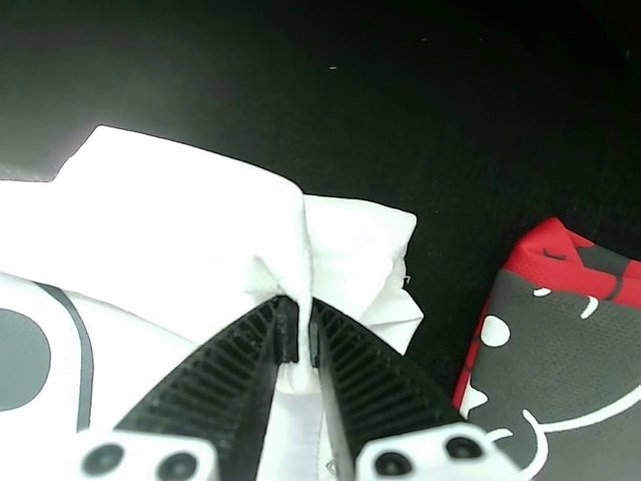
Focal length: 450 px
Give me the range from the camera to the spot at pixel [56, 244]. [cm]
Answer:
It's about 15.6 cm away.
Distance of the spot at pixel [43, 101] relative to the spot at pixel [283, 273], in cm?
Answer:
Somewhere around 12.3 cm.
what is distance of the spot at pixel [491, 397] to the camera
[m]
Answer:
Approximately 0.155 m.
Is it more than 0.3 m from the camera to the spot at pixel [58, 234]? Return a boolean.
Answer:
False
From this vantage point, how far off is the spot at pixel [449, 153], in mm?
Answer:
Depth: 187 mm.
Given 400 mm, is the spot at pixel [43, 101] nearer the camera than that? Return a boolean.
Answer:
True
